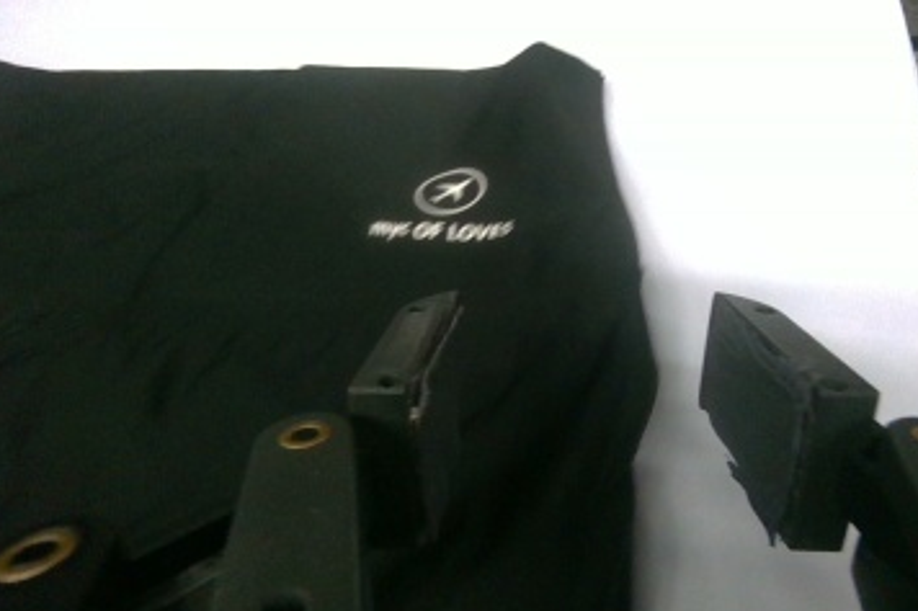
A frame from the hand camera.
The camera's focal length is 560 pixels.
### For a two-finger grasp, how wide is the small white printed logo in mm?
about 24 mm

